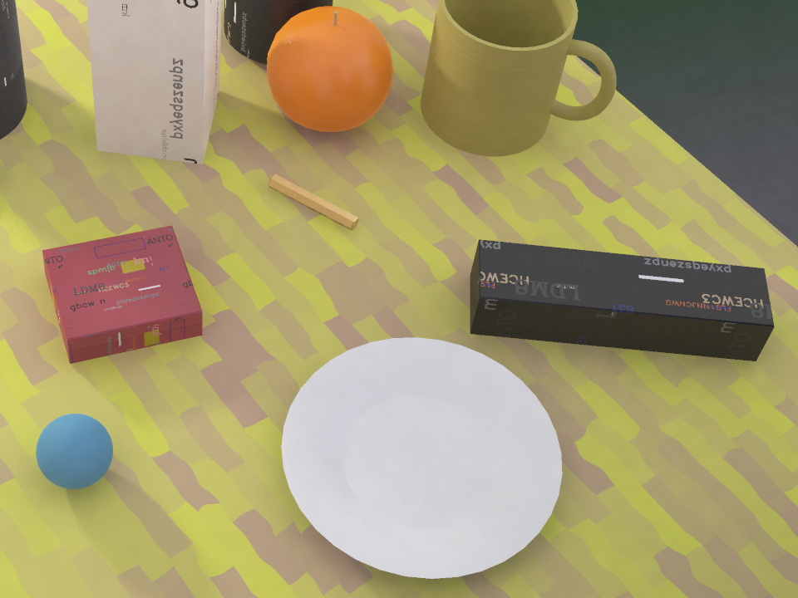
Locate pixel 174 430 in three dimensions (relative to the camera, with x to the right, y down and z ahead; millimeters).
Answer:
(-125, 73, 783)

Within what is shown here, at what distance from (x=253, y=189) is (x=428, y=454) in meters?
0.223

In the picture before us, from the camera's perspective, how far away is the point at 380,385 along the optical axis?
0.808 metres

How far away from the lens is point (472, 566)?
735mm

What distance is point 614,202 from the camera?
933mm

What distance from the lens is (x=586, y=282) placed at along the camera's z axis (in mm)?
837

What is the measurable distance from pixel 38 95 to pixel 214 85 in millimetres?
119

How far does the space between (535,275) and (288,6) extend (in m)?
0.254

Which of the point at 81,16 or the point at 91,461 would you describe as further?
the point at 81,16

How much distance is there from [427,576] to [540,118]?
0.346 metres

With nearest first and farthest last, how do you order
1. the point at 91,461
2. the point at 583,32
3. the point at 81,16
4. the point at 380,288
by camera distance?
1. the point at 91,461
2. the point at 380,288
3. the point at 81,16
4. the point at 583,32

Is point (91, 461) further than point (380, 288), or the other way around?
point (380, 288)

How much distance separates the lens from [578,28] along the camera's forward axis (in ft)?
7.852

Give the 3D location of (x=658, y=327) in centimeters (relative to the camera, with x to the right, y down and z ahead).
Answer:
(15.5, 1.7, 83.8)

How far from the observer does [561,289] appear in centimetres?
83.2

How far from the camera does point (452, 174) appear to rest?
931 millimetres

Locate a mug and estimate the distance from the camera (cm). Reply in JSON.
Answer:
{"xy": [502, 80], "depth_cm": 89.2}

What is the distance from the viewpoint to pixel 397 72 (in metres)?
0.986
